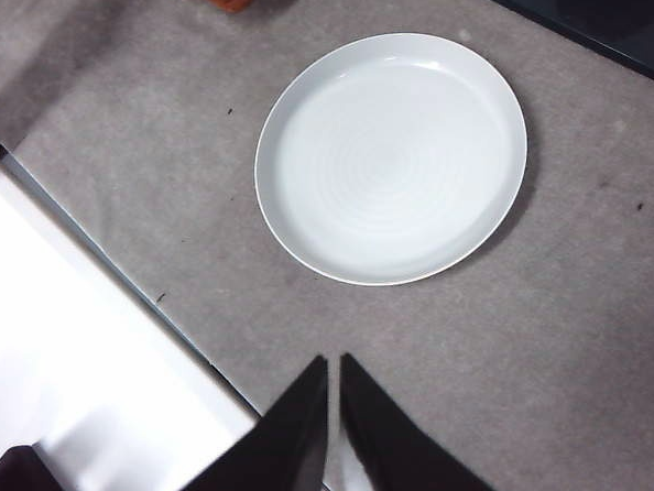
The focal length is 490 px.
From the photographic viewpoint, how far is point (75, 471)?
35.7 centimetres

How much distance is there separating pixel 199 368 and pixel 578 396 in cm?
24.5

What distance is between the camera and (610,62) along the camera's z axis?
33.1cm

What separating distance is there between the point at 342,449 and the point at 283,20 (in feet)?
1.103

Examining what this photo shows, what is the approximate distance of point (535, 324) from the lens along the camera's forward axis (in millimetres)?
300

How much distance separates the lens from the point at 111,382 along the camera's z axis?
0.370 metres

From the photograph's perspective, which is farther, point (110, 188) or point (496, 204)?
point (110, 188)

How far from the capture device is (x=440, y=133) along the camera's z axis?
13.64 inches

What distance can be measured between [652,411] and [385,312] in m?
0.158

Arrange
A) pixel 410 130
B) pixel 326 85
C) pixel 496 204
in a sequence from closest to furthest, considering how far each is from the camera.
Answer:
pixel 496 204 < pixel 410 130 < pixel 326 85

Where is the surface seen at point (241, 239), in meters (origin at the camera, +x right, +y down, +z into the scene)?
(-0.064, -0.005, 0.372)

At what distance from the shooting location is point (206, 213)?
1.271ft

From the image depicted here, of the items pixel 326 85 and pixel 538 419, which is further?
pixel 326 85

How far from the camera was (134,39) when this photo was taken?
459 mm

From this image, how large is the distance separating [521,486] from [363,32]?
1.093 feet

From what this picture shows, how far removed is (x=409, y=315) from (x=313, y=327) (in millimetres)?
66

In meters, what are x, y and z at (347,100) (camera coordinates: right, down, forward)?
(0.015, -0.109, 0.374)

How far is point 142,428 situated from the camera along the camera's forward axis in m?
0.353

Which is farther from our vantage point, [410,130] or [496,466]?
[410,130]

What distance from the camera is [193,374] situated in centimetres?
35.4

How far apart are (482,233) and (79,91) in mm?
381

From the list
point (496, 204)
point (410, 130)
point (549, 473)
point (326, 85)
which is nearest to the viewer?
point (549, 473)

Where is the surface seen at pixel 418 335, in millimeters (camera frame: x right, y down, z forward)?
(59, 58, 317)
